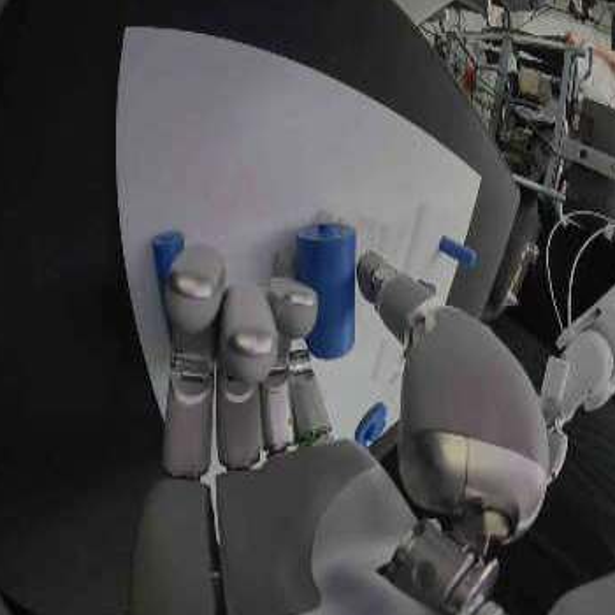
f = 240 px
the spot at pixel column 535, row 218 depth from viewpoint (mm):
926
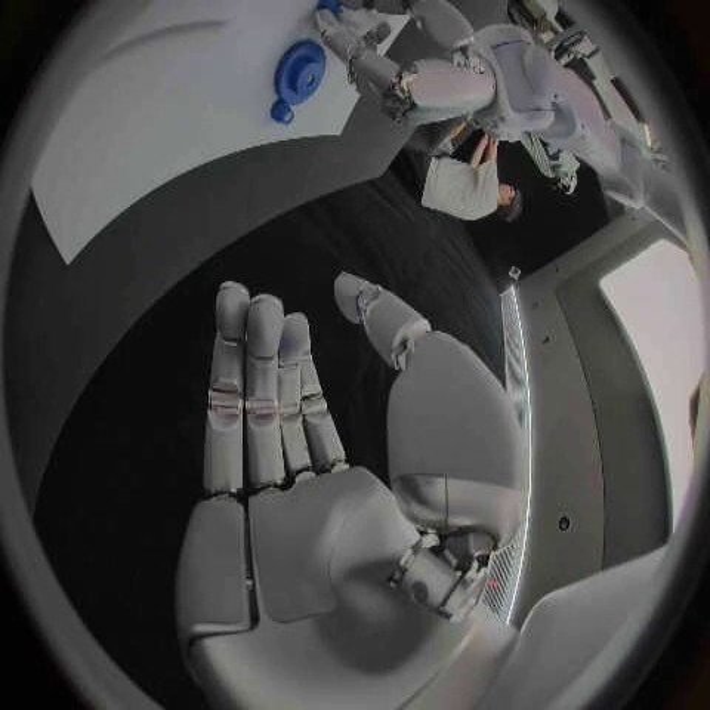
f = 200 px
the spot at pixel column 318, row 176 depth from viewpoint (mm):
355
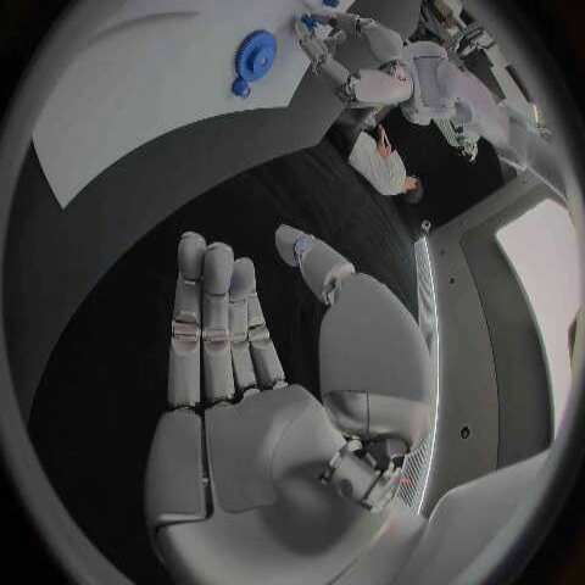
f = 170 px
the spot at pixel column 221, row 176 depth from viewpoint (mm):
309
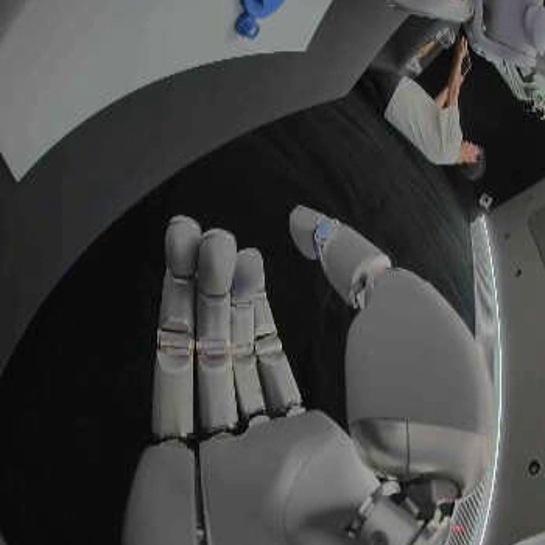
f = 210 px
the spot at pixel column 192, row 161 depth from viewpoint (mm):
319
